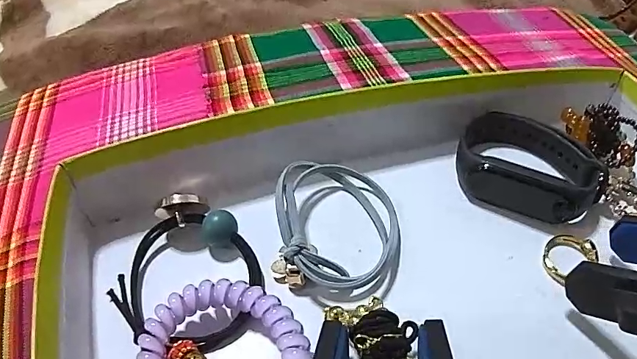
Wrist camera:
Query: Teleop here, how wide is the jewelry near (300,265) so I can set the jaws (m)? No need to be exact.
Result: roughly 0.04 m
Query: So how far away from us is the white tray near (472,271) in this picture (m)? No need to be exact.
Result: It's 0.16 m away.
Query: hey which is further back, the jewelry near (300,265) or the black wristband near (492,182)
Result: It would be the black wristband.
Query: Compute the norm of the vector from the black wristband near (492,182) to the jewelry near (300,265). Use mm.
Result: Estimated: 81 mm.
